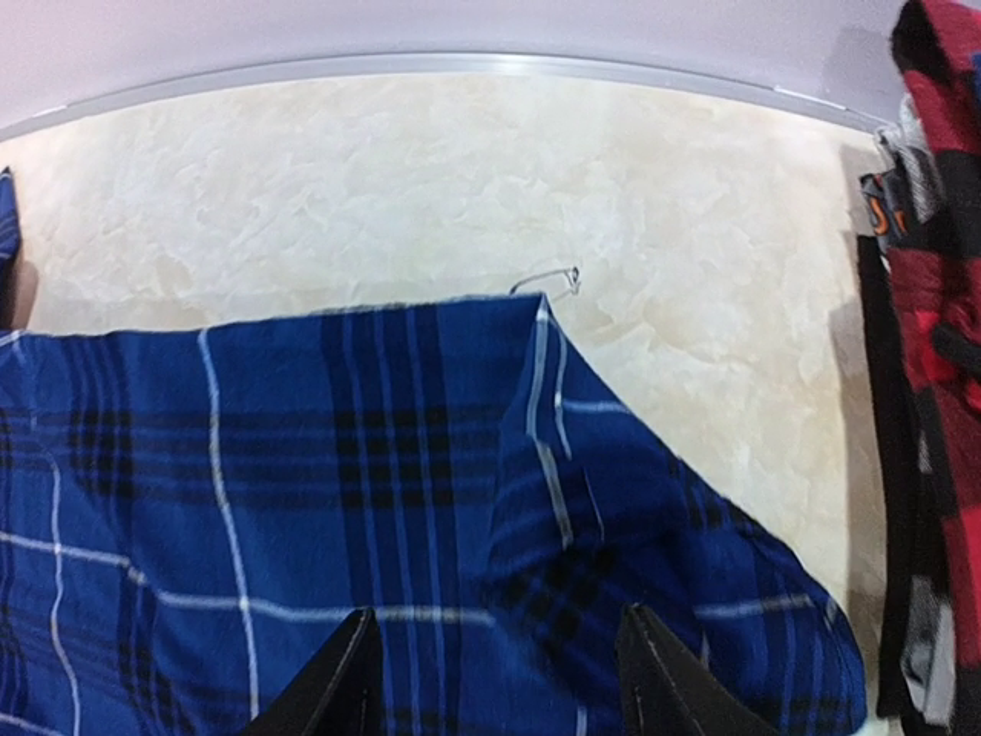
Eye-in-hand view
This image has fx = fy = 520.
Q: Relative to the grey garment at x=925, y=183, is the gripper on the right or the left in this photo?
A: Left.
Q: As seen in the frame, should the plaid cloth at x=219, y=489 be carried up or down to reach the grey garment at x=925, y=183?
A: Up.
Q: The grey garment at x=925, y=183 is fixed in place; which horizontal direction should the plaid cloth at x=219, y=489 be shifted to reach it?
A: Right.
